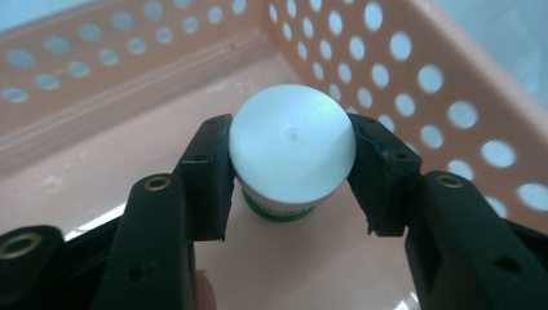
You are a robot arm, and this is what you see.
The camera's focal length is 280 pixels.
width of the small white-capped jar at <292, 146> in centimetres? 3.9
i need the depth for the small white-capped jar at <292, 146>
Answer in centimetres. 8.0
